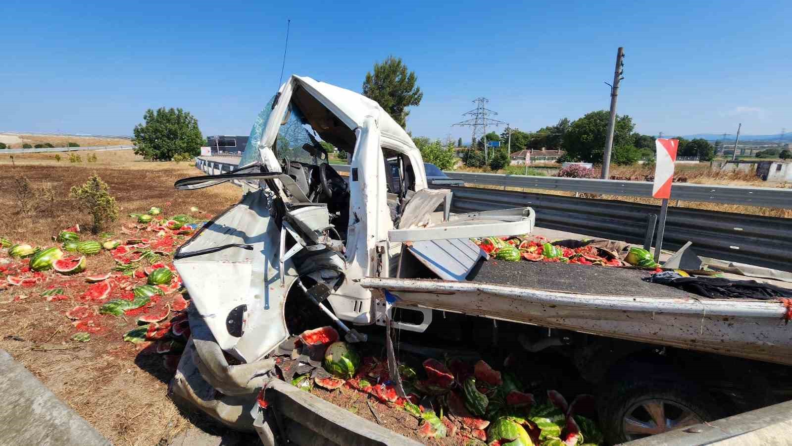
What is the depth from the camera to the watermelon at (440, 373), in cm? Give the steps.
Edge pixels: (424, 361), (450, 387)
Physical span across the view ≈ 29.0 cm
Apparent span = √((450 − 424)² + (387 − 361)²) = 37 px
Focal length ≈ 340 px
Depth = focal length × physical span / apparent span = 340 × 29.0 / 37 = 266.5 cm
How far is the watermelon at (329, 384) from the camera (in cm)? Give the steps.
Edge pixels: (314, 382), (344, 382)
Physical span across the view ≈ 24.0 cm
Apparent span = 344 − 314 = 30 px
Depth = focal length × physical span / apparent span = 340 × 24.0 / 30 = 272.0 cm
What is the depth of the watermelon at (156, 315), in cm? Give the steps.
Edge pixels: (137, 323), (171, 309)
Physical span across the view ≈ 44.8 cm
Apparent span = √((171 − 137)² + (323 − 309)²) = 37 px
Depth = focal length × physical span / apparent span = 340 × 44.8 / 37 = 411.7 cm
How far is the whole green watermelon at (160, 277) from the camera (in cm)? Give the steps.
Edge pixels: (147, 277), (173, 275)
Physical span across the view ≈ 39.4 cm
Apparent span = √((173 − 147)² + (277 − 275)²) = 26 px
Depth = focal length × physical span / apparent span = 340 × 39.4 / 26 = 515.2 cm
